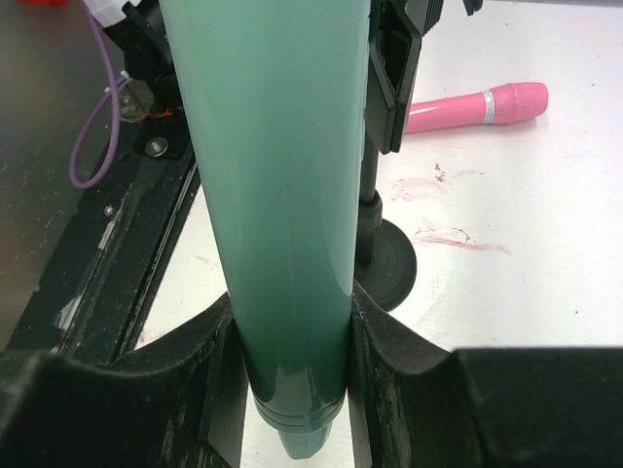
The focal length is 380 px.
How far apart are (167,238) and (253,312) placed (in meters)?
0.391

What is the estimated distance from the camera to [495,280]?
0.388m

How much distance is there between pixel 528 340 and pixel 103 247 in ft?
1.546

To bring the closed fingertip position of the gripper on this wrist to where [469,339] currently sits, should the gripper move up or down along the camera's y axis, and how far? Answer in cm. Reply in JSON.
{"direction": "down", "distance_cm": 8.1}

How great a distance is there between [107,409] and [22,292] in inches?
19.84

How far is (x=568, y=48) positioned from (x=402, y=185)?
305mm

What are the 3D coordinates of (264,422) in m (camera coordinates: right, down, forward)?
(-0.047, 0.176, 0.359)

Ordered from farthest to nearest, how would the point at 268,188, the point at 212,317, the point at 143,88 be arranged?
1. the point at 143,88
2. the point at 212,317
3. the point at 268,188

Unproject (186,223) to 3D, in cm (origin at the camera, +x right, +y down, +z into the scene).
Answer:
(-15.2, -1.5, 45.4)

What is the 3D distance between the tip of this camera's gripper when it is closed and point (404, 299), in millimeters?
264

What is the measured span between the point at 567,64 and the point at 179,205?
0.526 metres

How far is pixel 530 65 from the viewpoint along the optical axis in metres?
0.493

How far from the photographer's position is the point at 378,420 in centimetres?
6.6

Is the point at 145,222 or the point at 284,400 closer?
the point at 284,400

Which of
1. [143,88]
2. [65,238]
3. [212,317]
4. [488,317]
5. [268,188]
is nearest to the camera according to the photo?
[268,188]

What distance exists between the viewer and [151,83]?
0.466m

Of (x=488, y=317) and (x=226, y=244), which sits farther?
(x=488, y=317)

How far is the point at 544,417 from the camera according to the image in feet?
0.100

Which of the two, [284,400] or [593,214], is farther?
[593,214]

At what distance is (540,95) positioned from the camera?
1.398 feet

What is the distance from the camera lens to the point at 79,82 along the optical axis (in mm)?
568

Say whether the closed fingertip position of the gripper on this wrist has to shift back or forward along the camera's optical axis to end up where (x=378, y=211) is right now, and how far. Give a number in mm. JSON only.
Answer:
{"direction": "forward", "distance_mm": 140}

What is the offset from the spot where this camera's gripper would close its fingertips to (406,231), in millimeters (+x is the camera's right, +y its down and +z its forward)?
(107, -25, 271)

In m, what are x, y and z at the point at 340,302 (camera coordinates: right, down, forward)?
(0.007, 0.017, 0.098)

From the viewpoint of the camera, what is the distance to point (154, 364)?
0.230ft

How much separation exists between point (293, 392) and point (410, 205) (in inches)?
13.75

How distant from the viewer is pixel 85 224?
1.530ft
